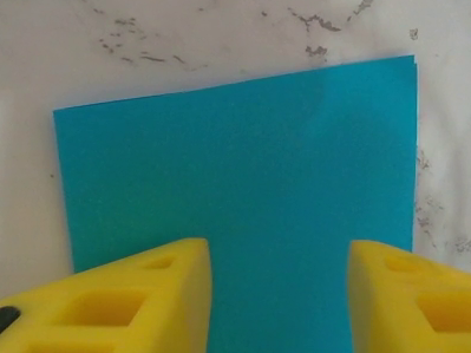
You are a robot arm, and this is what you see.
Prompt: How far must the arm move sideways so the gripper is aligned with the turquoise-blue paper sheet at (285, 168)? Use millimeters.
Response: 1 millimetre right.

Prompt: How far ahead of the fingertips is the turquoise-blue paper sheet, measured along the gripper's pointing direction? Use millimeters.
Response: About 18 millimetres, forward only.

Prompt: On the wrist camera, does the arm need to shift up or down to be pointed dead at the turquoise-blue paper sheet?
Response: Go up to aim at the turquoise-blue paper sheet.

